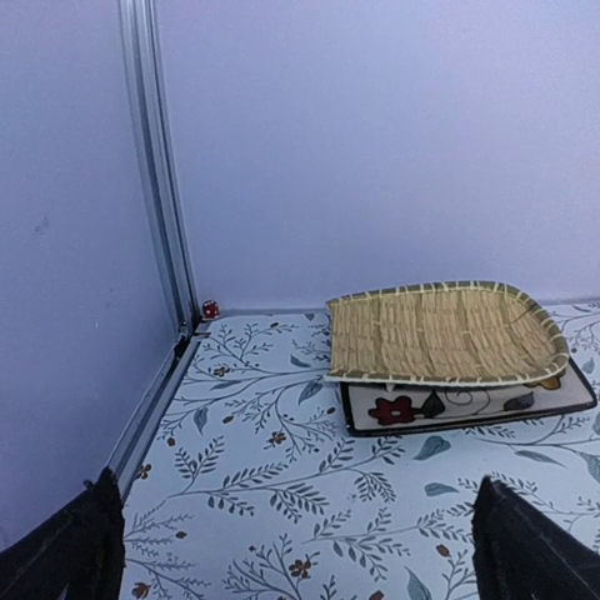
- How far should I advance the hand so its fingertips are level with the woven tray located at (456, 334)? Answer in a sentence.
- The approach depth from the fingertips to the woven tray located at (456, 334) is about 27.1 cm.
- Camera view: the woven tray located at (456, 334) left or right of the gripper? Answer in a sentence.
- The lateral correction needed for the woven tray located at (456, 334) is to the right.
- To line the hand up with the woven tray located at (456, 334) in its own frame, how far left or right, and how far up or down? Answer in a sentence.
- The alignment correction needed for the woven tray located at (456, 334) in the gripper frame is 15.1 cm right and 11.3 cm down.
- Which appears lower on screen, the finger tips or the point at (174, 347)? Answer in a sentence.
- The finger tips are lower in the photo.
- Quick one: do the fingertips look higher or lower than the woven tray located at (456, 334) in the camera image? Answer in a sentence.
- The fingertips are lower in the camera image.
